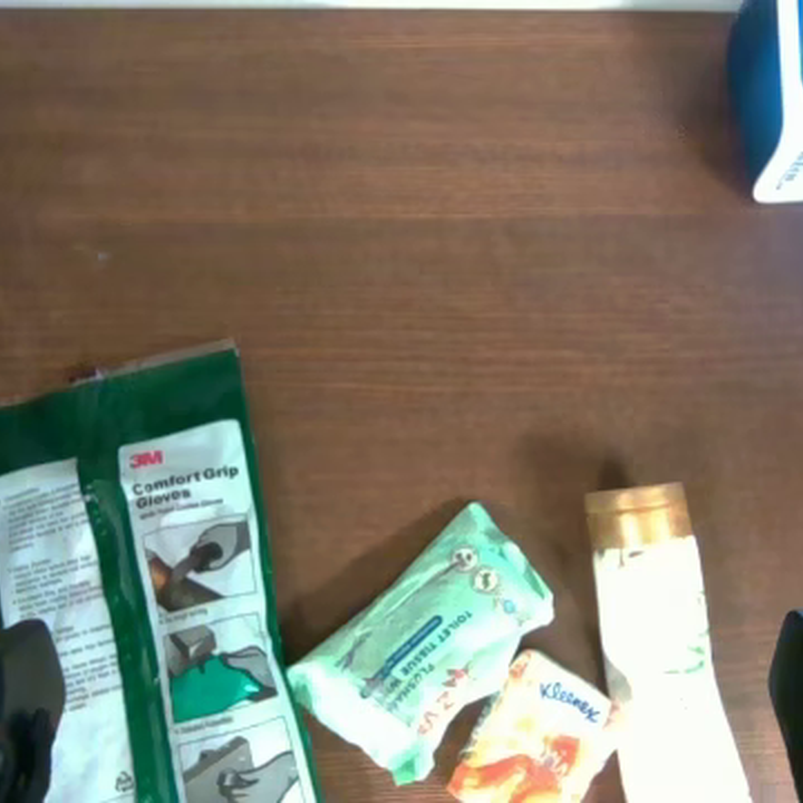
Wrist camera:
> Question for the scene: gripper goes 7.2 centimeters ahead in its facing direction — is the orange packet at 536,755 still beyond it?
Yes
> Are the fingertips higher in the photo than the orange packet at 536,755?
Yes.
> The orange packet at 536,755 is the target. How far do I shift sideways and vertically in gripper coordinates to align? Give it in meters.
It's 0.052 meters right and 0.212 meters down in the gripper's frame.
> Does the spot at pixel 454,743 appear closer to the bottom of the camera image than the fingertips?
Yes.
